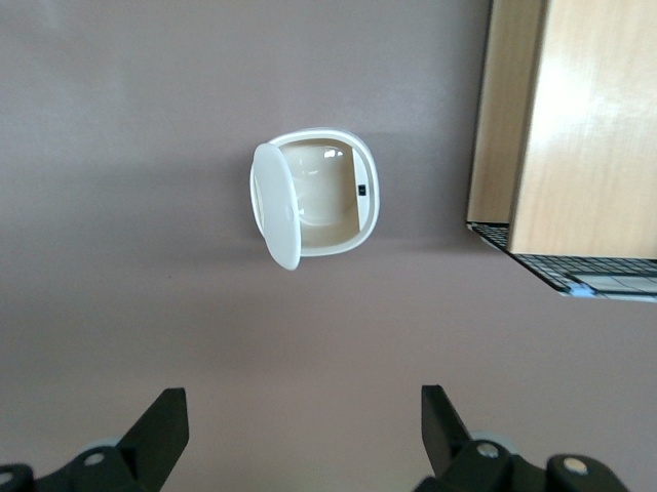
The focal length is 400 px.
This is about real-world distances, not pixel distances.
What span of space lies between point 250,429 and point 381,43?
1.999 feet

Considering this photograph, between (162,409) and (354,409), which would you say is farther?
(354,409)

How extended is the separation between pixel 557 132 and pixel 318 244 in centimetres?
25.7

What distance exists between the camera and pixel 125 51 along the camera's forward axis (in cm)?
50.4

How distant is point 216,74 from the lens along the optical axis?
20.00 inches

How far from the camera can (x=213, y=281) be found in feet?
1.908

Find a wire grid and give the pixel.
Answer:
(585, 275)

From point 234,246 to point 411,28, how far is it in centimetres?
37.0

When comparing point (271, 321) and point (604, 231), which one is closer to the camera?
point (604, 231)

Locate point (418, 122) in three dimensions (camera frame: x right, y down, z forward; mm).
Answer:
(111, -163, 516)

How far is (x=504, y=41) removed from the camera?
47.0 cm

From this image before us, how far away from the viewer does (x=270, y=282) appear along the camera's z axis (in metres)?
0.579

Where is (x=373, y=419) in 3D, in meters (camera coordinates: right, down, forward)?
(0.065, 0.279, 0.634)

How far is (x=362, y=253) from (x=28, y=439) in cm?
64.9

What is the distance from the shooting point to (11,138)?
53.6 cm

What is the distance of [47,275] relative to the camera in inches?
23.08

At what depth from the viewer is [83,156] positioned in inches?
21.25

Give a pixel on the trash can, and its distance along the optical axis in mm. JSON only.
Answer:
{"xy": [319, 200], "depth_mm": 541}

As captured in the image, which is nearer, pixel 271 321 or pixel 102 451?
pixel 102 451
